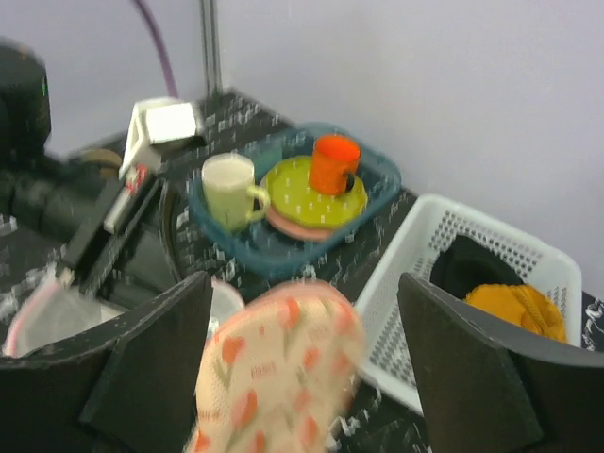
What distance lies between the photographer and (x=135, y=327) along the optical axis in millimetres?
87

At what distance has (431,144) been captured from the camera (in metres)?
0.703

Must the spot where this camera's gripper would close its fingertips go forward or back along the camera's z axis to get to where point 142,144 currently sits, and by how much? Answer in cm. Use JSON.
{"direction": "forward", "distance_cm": 11.5}

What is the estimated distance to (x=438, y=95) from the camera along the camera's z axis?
643mm

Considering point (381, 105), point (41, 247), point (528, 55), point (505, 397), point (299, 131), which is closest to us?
point (505, 397)

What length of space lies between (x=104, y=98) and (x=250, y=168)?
1.424ft

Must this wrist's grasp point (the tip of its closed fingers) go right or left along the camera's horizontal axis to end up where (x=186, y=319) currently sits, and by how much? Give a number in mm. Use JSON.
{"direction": "left", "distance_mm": 36}

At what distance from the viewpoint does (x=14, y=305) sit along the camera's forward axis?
51.4 centimetres

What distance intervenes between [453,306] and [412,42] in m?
0.635

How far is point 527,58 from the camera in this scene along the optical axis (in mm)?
529

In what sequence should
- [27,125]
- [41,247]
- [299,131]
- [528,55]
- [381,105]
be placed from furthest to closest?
[299,131]
[381,105]
[41,247]
[528,55]
[27,125]

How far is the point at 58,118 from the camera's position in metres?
0.731

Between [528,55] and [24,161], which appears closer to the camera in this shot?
[24,161]

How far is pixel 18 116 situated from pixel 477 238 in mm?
614

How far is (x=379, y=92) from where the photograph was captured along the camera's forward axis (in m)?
0.711

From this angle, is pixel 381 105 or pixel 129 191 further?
pixel 381 105

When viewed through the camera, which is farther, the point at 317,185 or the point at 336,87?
the point at 336,87

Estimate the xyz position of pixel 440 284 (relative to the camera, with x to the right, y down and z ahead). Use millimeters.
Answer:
(205, 82, 562)

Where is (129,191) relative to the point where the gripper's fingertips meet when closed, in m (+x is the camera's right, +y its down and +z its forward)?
(-0.122, -0.047, 0.110)

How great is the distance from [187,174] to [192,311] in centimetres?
65.9

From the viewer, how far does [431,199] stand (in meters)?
0.616

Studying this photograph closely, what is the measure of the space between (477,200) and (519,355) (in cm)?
70.9

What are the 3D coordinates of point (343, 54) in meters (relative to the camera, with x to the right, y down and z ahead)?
(0.074, -0.343, 0.716)

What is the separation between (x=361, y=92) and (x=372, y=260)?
338 mm

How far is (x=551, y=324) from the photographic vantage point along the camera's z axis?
0.459m

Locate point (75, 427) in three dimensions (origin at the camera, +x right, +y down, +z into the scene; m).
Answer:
(-0.040, 0.034, 0.064)

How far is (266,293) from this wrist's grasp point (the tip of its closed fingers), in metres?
0.439
